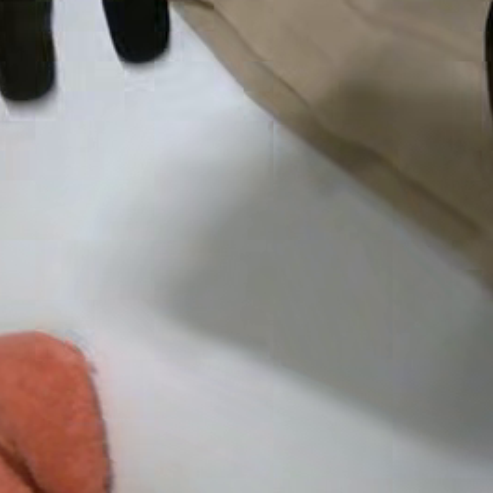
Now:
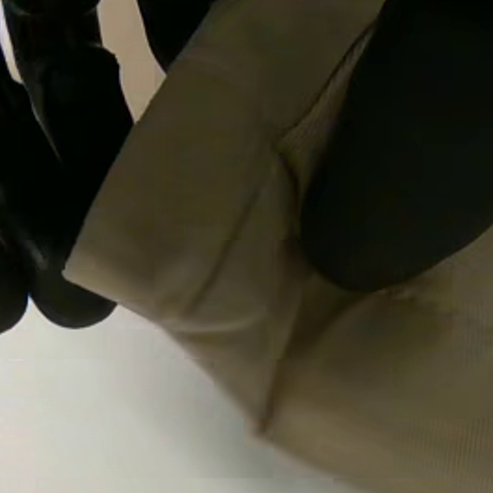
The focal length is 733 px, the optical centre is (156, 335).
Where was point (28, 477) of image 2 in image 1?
[313, 470]
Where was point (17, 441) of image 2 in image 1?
[286, 412]
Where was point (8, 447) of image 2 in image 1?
[269, 420]
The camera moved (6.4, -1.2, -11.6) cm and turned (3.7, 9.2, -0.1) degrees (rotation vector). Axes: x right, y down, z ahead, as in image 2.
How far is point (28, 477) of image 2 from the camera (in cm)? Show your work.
Match in image 1: (313, 470)
Lens distortion: small
With the camera's turn undone = (313, 470) rotated by (-3.7, -9.2, 0.1) degrees = (194, 516)
Shift in x = 194 - 28 = 166 px
Pixels from centre = 194 - 156 = 38 px
Depth = (focal length * move right - pixels from centre * move ahead) / shift = (733 * 6.4 - 38 * (-11.6)) / 166 = (4691.2 - (-440.8)) / 166 = 5132 / 166 = 30.9 cm
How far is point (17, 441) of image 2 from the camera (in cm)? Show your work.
Match in image 1: (286, 412)
Lens distortion: small
With the camera's turn undone = (286, 412) rotated by (-3.7, -9.2, 0.1) degrees = (167, 459)
Shift in x = 167 - 17 = 150 px
Pixels from centre = 167 - 156 = 11 px
Depth = (focal length * move right - pixels from centre * move ahead) / shift = (733 * 6.4 - 11 * (-11.6)) / 150 = (4691.2 - (-127.6)) / 150 = 4818.8 / 150 = 32.1 cm
